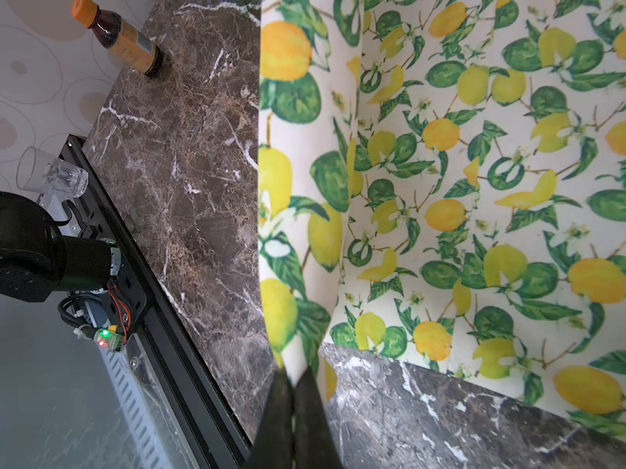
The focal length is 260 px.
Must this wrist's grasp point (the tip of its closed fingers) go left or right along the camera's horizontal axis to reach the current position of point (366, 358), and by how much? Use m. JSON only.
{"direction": "right", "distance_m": 0.047}

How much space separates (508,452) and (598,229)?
0.13 m

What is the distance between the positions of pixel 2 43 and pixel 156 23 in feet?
0.73

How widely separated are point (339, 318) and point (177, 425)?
207 millimetres

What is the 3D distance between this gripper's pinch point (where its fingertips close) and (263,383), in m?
0.16

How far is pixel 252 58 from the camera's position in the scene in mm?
299

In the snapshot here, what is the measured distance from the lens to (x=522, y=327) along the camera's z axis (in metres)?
0.16

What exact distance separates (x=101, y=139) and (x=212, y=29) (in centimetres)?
26.2

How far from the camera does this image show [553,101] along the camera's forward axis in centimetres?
16.8

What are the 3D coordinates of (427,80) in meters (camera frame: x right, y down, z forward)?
(0.084, -0.107, 0.201)

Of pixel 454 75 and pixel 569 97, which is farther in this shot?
pixel 454 75

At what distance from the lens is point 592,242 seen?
15.3 centimetres

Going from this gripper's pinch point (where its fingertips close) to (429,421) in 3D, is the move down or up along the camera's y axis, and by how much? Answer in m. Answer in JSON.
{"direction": "down", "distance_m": 0.066}

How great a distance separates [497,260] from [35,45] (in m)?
0.66

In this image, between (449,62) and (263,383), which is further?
(263,383)

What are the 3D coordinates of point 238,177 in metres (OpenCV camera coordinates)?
(-0.081, -0.058, 0.280)

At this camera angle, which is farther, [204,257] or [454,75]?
[204,257]

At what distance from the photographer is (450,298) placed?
0.594 feet

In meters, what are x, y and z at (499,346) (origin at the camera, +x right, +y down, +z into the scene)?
(0.111, 0.063, 0.168)

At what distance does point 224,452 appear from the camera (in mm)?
236

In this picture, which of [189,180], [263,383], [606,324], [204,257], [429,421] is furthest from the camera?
[189,180]

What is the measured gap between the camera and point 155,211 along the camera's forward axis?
332 mm

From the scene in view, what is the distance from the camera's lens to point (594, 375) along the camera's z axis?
14.9cm

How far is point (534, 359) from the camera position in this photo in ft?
0.53

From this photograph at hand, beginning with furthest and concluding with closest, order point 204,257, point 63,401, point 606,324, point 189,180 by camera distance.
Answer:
point 63,401, point 189,180, point 204,257, point 606,324

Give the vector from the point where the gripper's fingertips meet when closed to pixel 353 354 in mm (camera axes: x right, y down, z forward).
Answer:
(38, 37, 111)

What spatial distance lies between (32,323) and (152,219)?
0.33m
